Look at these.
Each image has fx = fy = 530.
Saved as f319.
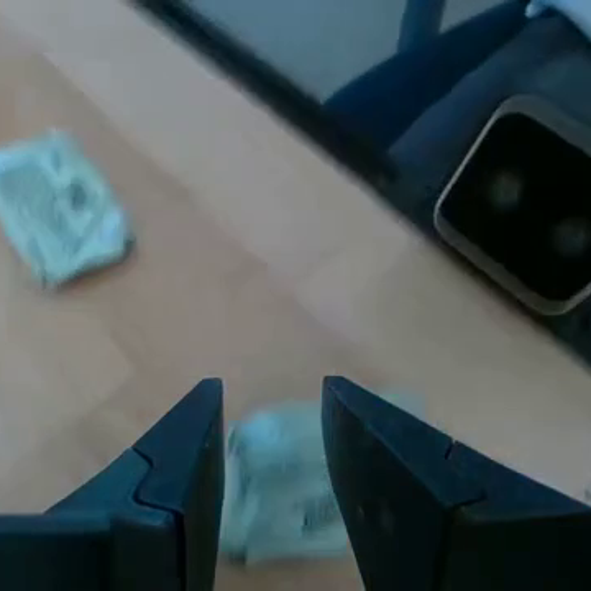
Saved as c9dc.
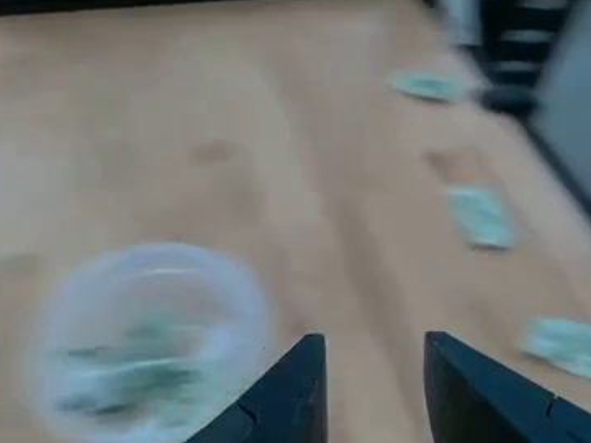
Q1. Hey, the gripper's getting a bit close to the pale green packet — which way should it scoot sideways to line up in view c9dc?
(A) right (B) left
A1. A

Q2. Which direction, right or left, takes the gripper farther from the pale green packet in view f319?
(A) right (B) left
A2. A

